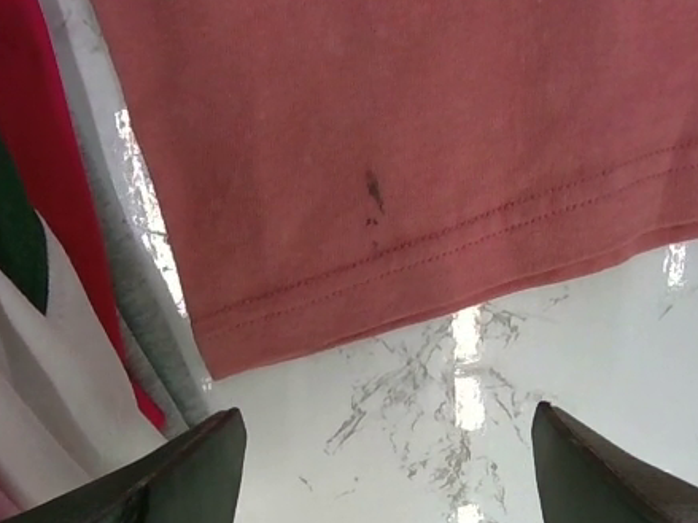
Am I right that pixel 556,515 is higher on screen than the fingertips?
No.
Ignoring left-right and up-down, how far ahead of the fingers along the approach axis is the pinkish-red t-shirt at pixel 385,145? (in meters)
0.068m ahead.
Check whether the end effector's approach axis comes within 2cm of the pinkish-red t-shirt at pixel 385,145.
No.
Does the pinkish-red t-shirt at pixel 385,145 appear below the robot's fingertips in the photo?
No.
